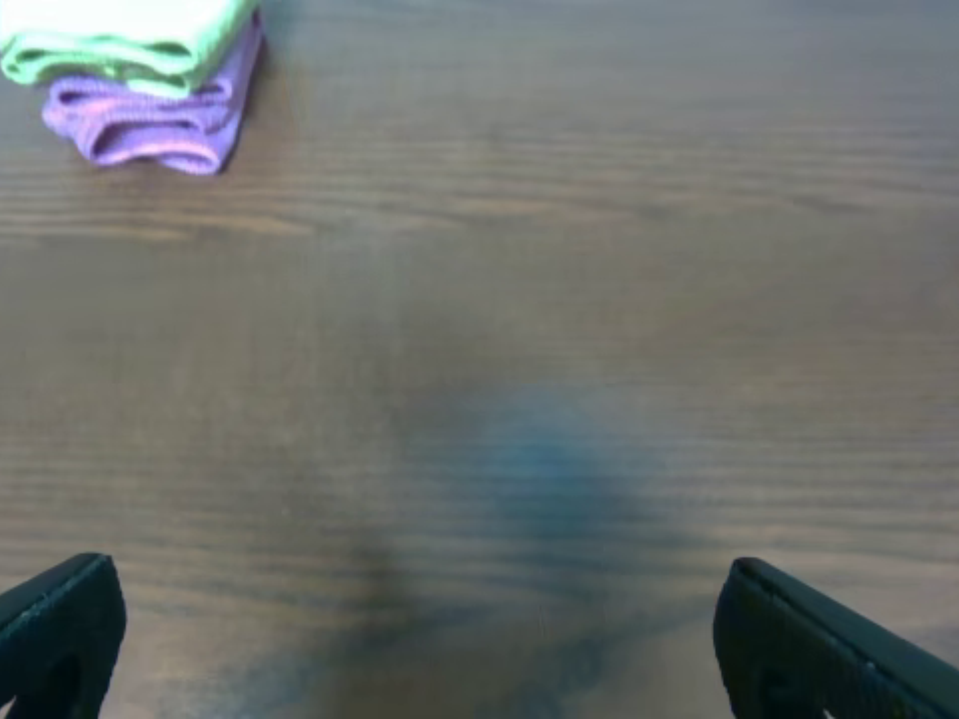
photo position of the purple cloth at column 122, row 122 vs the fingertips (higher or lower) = Higher
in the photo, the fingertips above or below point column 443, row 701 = Above
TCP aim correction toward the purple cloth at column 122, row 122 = Left: 155 millimeters / up: 35 millimeters
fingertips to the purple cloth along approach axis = 292 millimeters
